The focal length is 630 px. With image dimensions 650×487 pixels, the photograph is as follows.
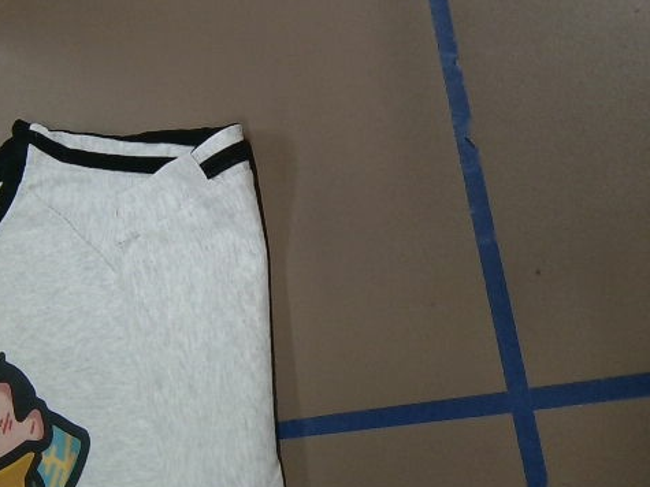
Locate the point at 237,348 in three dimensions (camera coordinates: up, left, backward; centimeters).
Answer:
(-6.0, 5.0, -36.2)

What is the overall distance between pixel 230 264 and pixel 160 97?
0.14 metres

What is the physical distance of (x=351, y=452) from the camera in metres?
0.34

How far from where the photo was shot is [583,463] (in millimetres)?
283

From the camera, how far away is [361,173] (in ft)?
1.16

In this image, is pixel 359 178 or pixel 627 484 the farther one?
pixel 359 178

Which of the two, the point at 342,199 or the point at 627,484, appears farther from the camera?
the point at 342,199

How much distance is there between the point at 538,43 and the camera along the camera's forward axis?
1.042 ft

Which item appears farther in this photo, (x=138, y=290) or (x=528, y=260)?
(x=138, y=290)

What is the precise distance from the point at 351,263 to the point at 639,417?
157 mm

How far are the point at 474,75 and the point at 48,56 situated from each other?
34.3cm

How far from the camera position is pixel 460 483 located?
1.007 ft

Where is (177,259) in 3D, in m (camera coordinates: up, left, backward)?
(-0.010, 0.094, -0.403)

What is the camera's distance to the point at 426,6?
34.9cm

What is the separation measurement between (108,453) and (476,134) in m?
0.30

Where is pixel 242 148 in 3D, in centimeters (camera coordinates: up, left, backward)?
(5.7, 4.9, -37.6)

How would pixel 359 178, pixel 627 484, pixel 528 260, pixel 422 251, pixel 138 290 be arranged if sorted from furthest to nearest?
pixel 138 290, pixel 359 178, pixel 422 251, pixel 528 260, pixel 627 484

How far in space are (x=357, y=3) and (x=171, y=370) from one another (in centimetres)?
24.9

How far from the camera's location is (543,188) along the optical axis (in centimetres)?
30.7

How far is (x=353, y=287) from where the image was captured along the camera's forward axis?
0.35 metres

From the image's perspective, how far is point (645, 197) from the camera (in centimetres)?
28.6

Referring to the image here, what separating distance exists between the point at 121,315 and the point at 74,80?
0.621 ft

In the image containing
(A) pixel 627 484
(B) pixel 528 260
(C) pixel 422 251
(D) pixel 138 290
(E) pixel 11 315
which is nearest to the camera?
(A) pixel 627 484
